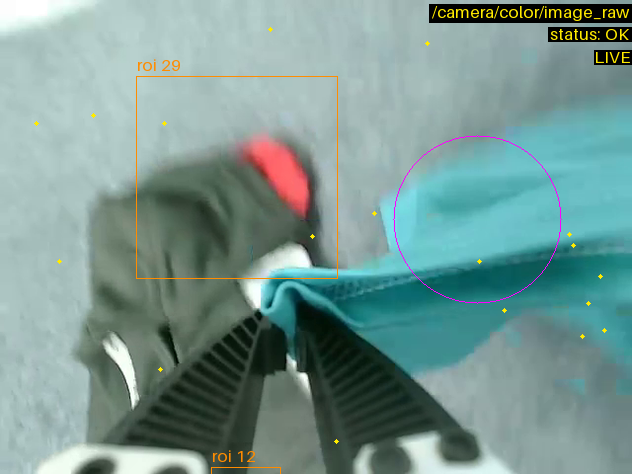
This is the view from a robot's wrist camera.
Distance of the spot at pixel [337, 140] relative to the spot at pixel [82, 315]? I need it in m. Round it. about 0.23m
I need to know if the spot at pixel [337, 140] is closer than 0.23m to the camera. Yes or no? no
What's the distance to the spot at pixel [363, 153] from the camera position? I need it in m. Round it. about 0.29m
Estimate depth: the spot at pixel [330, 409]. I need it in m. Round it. about 0.09m
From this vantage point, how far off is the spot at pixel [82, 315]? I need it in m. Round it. about 0.33m
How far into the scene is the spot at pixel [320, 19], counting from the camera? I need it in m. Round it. about 0.31m
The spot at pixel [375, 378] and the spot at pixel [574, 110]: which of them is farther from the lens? the spot at pixel [574, 110]
